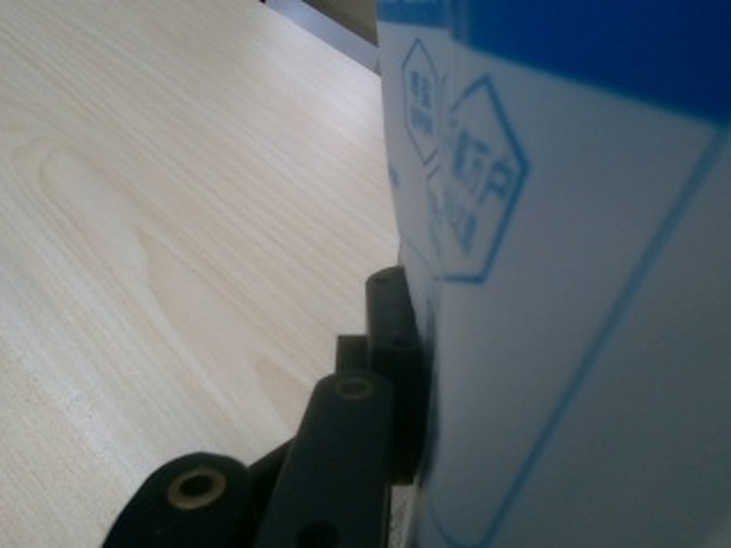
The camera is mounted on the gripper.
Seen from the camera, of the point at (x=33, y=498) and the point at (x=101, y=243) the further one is the point at (x=101, y=243).
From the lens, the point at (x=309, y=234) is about 0.27 m away.
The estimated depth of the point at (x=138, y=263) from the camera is 0.21 m.
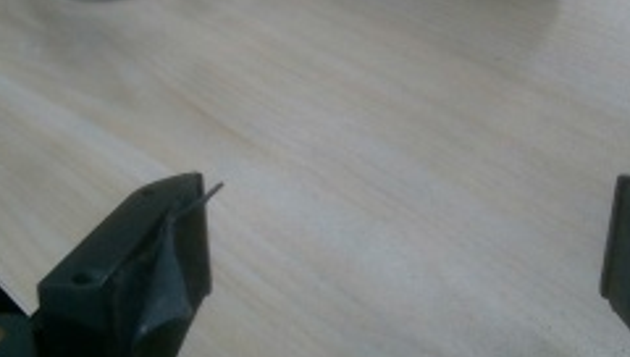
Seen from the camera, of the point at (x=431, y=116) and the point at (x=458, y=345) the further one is the point at (x=431, y=116).
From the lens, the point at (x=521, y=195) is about 0.14 m away.
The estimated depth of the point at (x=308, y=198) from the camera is 0.16 m.
